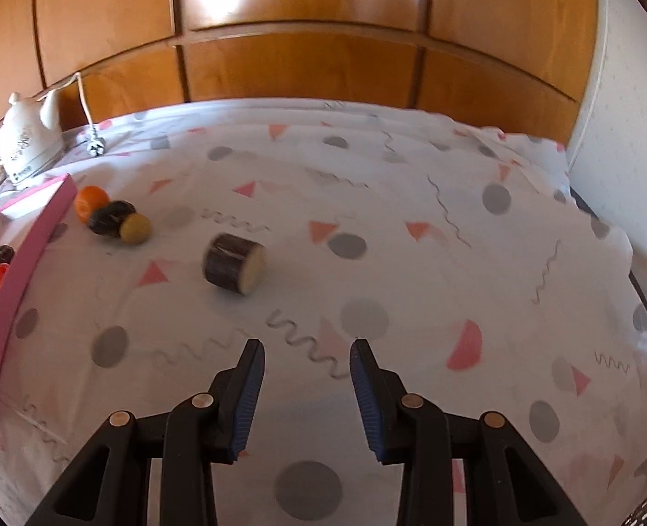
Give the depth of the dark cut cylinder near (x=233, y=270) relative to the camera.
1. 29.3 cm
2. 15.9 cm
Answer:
2
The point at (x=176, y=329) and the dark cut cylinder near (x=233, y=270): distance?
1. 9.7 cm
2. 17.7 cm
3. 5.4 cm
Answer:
3
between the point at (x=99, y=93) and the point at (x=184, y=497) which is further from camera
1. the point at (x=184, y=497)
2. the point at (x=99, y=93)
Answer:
2
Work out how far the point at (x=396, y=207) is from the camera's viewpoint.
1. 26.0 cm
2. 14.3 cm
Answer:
1
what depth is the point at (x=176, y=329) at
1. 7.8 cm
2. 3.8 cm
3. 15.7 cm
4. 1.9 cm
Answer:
3
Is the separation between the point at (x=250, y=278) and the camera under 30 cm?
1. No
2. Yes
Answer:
2
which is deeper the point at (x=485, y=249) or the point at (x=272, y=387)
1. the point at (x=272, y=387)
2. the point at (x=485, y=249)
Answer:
2
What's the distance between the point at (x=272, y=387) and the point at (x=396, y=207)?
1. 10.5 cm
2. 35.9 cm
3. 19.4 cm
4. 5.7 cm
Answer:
3
